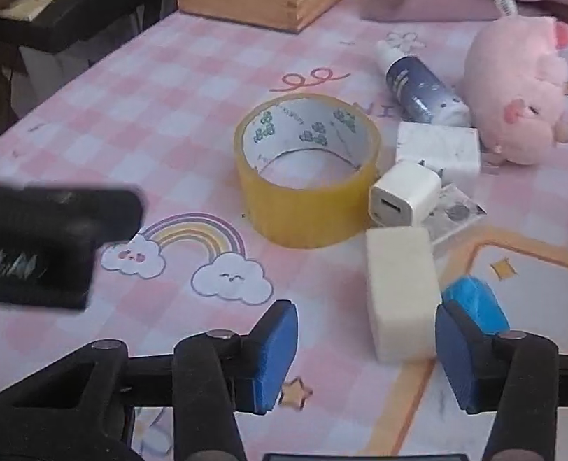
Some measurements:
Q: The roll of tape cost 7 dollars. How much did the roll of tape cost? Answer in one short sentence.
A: It cost 7 dollars.
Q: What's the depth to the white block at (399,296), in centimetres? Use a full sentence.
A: The white block at (399,296) lies at roughly 21.5 centimetres from the camera.
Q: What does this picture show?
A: A gripper with blue pads reaches over a pink checked tablecloth holding a roll of tape, a white block, a charger and a pink plush toy.
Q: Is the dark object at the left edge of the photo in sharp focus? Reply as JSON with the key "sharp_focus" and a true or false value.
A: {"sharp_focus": false}
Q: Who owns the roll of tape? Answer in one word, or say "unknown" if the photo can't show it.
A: Unknown
